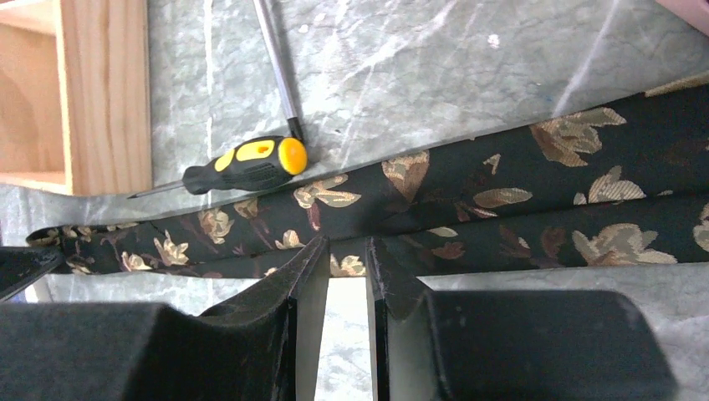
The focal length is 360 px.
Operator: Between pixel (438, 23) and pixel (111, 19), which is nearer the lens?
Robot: Pixel (438, 23)
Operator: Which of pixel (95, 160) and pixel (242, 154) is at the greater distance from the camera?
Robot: Pixel (95, 160)
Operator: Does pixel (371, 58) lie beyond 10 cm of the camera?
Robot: Yes
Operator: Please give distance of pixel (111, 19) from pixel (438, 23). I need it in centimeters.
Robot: 19.7 cm
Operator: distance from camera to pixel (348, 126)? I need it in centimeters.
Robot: 17.5 cm
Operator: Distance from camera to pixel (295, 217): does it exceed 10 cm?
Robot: Yes
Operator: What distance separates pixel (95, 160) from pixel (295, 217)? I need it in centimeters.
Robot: 13.6 cm
